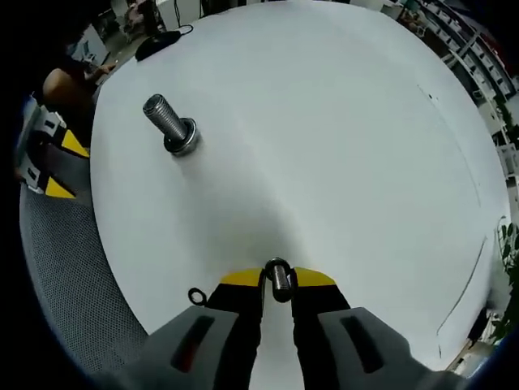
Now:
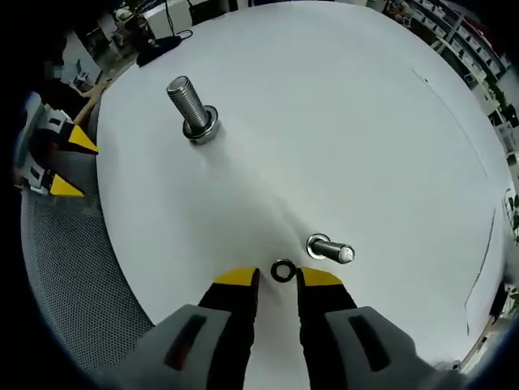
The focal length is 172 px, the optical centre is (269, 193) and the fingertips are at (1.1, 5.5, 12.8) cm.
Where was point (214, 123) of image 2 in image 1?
[193, 137]
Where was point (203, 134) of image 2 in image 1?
[181, 148]
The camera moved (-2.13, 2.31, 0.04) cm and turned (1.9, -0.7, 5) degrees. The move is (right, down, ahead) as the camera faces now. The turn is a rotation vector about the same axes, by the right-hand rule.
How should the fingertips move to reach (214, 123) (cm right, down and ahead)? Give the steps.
Match in image 1: (193, 137)
Lens distortion: significant, but it mostly cancels in the depth
Corrected for the turn = (193, 137) rotated by (-1.9, 0.7, -5) degrees = (192, 150)
Disparity in y = 150 − 123 = 27 px
Pixels from centre = 150 − 193 = -43 px
Depth = (focal length × move down − pixels from centre × move ahead) ÷ disparity = (172 × 2.31 − (-43) × 0.04) ÷ 27 = (397.32 − (-1.72)) ÷ 27 = 399.04 ÷ 27 = 14.8 cm
Right of the camera ≈ -5.3 cm
Down from the camera ≈ -6.6 cm
Offset = (right, down, depth) − fingertips = (-5.3, -6.6, 14.8) − (1.1, 5.5, 12.8) = (-6.4, -12.1, 2.0) cm
Between the fingers? no
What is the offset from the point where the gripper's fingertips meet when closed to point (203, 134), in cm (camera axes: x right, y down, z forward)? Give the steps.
Match in image 1: (181, 148)
Lens distortion: significant, but it mostly cancels in the depth
Corrected for the turn = (181, 148) rotated by (-1.9, 0.7, -5) degrees = (181, 162)
Disparity in y = 162 − 134 = 28 px
Pixels from centre = 162 − 193 = -31 px
Depth = (focal length × move down − pixels from centre × move ahead) ÷ disparity = (172 × 2.31 − (-31) × 0.04) ÷ 28 = (397.32 − (-1.24)) ÷ 28 = 398.56 ÷ 28 = 14.2 cm
Right of the camera ≈ -6.1 cm
Down from the camera ≈ -5.4 cm
Offset = (right, down, depth) − fingertips = (-6.1, -5.4, 14.2) − (1.1, 5.5, 12.8) = (-7.2, -10.9, 1.4) cm
Between the fingers? no
